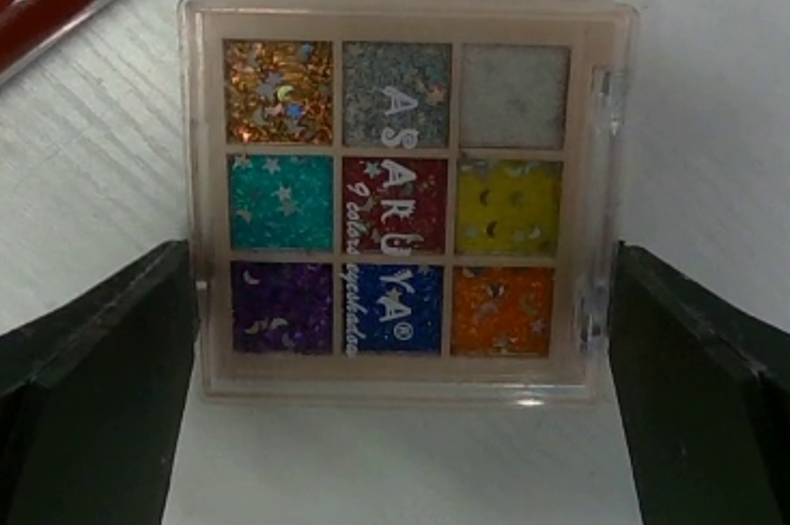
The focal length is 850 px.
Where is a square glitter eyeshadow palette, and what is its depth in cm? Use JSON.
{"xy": [403, 155], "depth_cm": 14.4}
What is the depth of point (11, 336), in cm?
9.9
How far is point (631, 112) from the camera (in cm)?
14.4
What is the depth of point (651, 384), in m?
0.12
